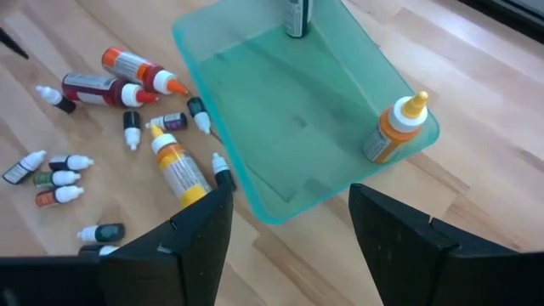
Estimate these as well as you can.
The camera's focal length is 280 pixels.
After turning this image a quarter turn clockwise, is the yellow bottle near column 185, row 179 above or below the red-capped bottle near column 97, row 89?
below
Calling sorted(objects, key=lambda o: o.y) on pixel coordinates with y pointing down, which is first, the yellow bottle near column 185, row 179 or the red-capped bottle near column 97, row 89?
the red-capped bottle
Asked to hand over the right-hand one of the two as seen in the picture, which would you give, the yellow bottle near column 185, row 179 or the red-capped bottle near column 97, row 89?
the yellow bottle
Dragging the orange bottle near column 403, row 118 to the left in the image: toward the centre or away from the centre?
toward the centre
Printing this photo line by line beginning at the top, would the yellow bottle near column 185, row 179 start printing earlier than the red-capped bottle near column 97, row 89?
no
